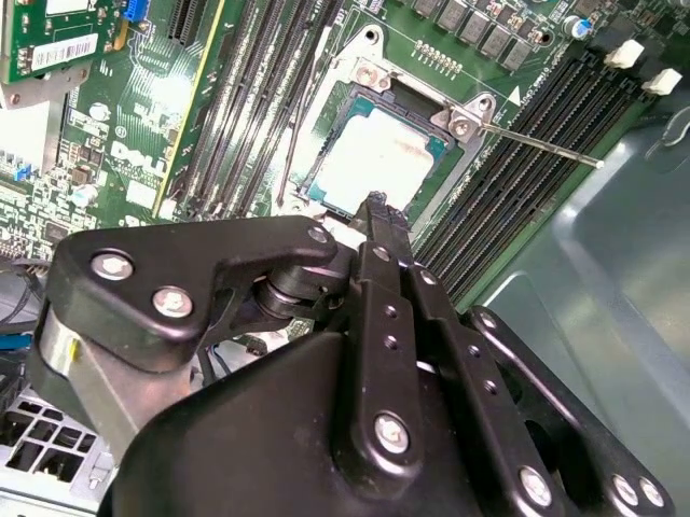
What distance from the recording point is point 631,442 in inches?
5.28

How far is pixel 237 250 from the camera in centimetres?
9.1

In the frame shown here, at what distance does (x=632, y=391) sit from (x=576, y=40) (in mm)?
133

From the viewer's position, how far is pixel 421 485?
0.211 feet

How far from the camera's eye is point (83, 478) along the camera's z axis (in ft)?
0.749

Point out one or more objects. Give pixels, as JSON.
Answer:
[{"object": "thin lever", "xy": [539, 143]}]

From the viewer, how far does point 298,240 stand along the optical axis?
106 mm

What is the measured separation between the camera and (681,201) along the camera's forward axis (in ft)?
0.504

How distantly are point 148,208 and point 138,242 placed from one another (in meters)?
0.154

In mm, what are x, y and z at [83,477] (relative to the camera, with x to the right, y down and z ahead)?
(-141, 120, 229)

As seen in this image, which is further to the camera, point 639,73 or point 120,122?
point 120,122

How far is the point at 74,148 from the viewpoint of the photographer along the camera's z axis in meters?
0.198

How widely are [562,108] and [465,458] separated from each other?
162 millimetres

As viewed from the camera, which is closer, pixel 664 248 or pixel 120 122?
pixel 664 248

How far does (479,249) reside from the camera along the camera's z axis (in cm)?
22.0

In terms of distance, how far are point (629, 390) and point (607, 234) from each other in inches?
2.67

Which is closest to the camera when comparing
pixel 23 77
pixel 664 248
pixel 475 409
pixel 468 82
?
pixel 475 409

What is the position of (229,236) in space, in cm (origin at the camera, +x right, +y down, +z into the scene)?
(-2.5, -0.4, 9.4)
